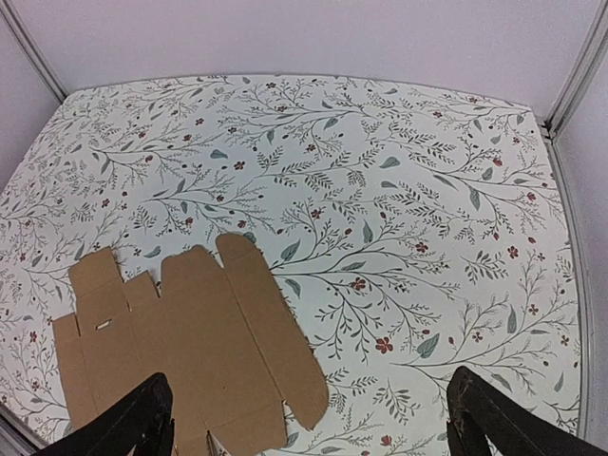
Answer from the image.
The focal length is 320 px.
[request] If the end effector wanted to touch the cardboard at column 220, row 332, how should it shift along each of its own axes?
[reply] It's 9.6 cm left, 16.7 cm down and 20.3 cm forward in the gripper's frame.
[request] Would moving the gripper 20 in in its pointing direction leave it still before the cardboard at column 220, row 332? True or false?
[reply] False.
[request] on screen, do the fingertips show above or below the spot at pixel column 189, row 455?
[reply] In the image, the fingertips are above the spot at pixel column 189, row 455.
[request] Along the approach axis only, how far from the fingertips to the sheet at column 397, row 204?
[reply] Looks like 31.9 cm.
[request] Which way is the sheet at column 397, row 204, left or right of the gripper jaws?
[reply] From what I can see, right.
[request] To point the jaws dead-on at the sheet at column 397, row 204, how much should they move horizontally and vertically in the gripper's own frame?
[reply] The in-plane displacement from the gripper axis to the sheet at column 397, row 204 amounts to 11.9 cm right and 5.8 cm down.
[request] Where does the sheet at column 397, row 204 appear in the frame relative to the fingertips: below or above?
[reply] The sheet at column 397, row 204 appears above the fingertips in the frame.
